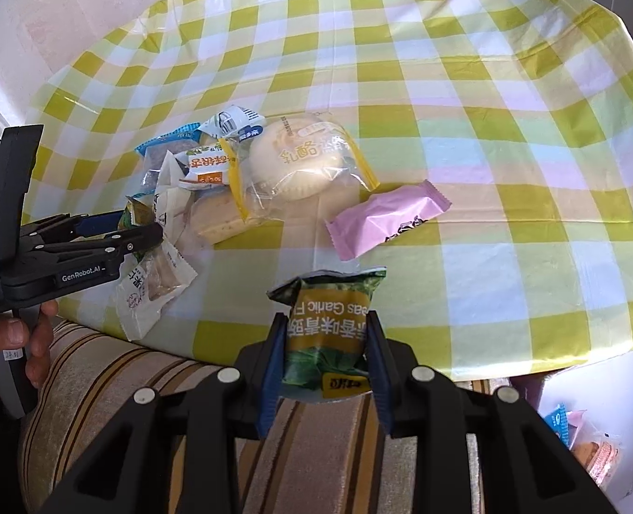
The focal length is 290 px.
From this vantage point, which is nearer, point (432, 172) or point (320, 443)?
point (320, 443)

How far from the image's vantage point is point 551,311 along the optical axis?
0.142 m

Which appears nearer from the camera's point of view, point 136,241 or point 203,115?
point 136,241

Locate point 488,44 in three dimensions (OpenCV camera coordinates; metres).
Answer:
(0.235, -0.294, 0.260)

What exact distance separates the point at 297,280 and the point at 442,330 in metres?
0.100

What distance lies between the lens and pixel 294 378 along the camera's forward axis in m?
0.102

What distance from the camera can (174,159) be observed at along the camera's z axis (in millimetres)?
217

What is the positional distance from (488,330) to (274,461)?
0.464ft

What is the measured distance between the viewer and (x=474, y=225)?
183 millimetres

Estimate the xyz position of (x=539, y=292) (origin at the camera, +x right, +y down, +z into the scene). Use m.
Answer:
(0.150, 0.025, 0.150)

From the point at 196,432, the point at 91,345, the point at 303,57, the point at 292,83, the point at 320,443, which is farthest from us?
the point at 303,57

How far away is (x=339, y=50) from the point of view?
0.335 m

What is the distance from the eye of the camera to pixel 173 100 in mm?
373

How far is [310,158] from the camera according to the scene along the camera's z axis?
17.8 centimetres

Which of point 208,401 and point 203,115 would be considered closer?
point 208,401

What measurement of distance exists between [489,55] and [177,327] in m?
0.466

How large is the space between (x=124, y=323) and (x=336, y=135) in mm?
222

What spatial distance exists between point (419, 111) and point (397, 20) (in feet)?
0.797

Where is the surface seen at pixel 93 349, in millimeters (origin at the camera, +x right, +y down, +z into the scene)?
(-183, 76, 173)

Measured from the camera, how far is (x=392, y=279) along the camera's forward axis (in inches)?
7.05

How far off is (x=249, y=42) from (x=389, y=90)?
294 millimetres

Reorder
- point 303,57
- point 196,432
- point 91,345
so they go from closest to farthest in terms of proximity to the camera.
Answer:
point 196,432
point 91,345
point 303,57

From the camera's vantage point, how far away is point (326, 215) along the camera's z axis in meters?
0.211
